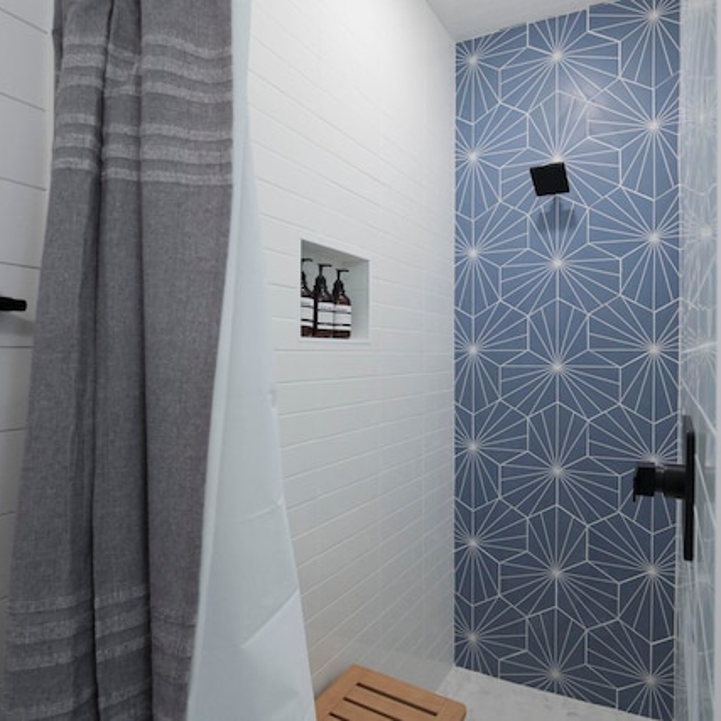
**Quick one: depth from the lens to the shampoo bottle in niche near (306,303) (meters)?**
Maybe 1.566 meters.

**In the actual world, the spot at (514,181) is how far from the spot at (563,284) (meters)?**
approx 0.431 meters

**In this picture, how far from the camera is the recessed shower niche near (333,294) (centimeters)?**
The recessed shower niche near (333,294) sits about 166.7 centimeters away.

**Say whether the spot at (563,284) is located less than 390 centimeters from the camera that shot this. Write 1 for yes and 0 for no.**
1

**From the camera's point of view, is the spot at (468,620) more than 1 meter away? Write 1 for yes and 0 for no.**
1

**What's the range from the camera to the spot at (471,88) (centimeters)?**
Somewhere near 230.4 centimeters.

